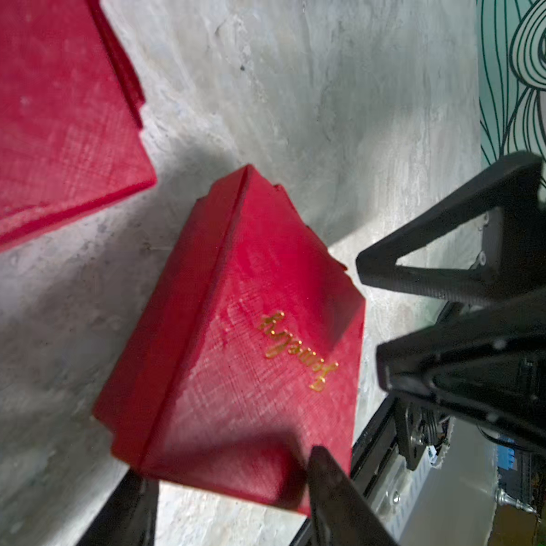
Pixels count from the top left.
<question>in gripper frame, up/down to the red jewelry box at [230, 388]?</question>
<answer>up: 2.4 centimeters</answer>
